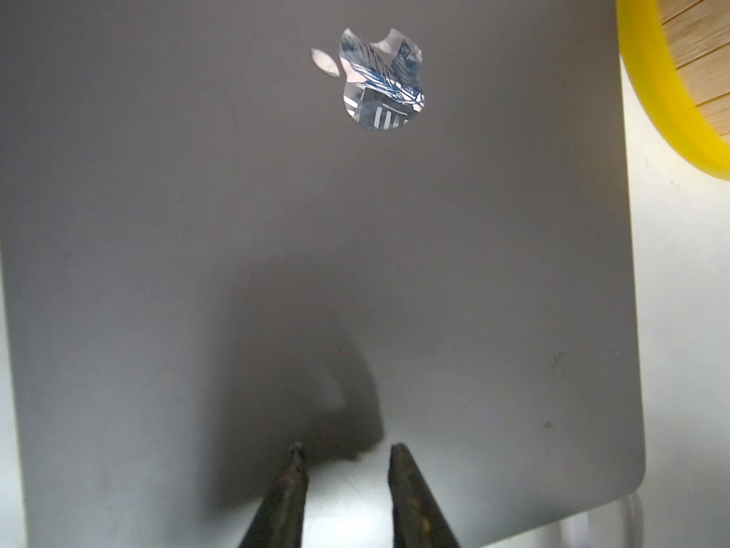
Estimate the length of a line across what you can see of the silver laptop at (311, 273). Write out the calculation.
Physical size ≈ 21.0 cm
Opposite edges: (5, 292), (631, 254)
Size in pixels = √((631 - 5)² + (292 - 254)²) = 627 px
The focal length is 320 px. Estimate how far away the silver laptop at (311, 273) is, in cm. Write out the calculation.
Distance from the camera = focal length × physical size / size in pixels = 320 × 21.0 / 627 = 10.7 cm
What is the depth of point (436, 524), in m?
0.066
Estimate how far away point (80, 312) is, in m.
0.085
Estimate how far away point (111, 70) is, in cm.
8.7
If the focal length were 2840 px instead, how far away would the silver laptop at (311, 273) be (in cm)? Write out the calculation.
Distance from the camera = focal length × physical size / size in pixels = 2840 × 21.0 / 627 = 95.1 cm
